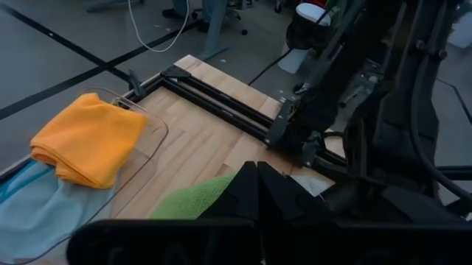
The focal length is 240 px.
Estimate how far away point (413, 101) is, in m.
0.23
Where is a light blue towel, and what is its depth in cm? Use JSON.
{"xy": [48, 205], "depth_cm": 32.9}
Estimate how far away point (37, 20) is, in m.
2.17
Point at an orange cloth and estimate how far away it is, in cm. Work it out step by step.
Position in the image: (85, 140)
Opposite edges: (64, 179), (104, 102)
Apparent span = sqrt((104 - 64)^2 + (179 - 102)^2) = 87 px
Actual span: about 13.2 cm
Distance = focal length * actual span / apparent span = 240 * 13.2 / 87 = 36.4 cm
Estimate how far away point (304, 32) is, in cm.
254.5
